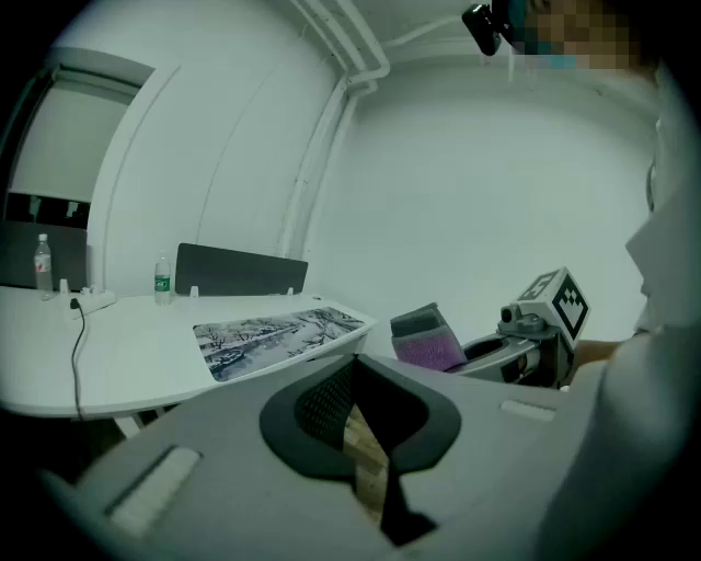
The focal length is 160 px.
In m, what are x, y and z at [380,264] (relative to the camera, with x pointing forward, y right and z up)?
(1.141, 0.195, 0.082)

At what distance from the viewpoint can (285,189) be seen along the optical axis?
1.001 meters

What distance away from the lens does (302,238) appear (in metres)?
1.241

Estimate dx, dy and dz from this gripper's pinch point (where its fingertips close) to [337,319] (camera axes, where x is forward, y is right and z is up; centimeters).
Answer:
(81.3, -9.3, -19.4)

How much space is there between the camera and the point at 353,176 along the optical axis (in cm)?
125.3

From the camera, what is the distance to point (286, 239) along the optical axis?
1024mm

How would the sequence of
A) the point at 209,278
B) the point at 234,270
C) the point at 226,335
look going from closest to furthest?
1. the point at 226,335
2. the point at 209,278
3. the point at 234,270

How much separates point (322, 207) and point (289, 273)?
578 mm

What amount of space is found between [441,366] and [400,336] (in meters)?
0.051

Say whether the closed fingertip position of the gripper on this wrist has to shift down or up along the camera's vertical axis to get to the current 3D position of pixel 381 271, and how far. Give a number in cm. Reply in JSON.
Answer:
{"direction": "up", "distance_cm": 8.9}

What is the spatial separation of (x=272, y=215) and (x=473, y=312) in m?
1.428

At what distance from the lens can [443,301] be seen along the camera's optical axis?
96.5 centimetres

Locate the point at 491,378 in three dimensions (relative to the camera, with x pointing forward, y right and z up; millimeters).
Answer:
(108, 125, -92)

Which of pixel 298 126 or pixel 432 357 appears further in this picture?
pixel 298 126

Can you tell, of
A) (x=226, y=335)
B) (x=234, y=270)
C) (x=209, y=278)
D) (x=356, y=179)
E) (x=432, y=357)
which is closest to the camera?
(x=432, y=357)

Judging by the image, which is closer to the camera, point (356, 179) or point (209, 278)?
point (209, 278)

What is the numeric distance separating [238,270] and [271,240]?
1.095ft

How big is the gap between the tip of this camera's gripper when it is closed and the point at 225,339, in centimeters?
56.3

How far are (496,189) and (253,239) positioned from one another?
5.289 feet

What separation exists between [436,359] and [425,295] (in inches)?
37.55

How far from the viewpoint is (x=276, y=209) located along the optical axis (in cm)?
99.7

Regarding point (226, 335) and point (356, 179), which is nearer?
point (226, 335)

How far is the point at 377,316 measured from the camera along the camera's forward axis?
3.739 feet

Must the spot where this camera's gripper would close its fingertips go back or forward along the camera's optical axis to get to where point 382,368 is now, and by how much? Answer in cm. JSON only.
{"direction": "back", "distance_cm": 2.4}

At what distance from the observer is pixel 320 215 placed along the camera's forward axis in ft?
4.011

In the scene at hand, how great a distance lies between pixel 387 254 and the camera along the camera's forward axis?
1.125 meters

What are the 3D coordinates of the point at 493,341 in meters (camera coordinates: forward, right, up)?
(0.162, 0.176, -0.082)
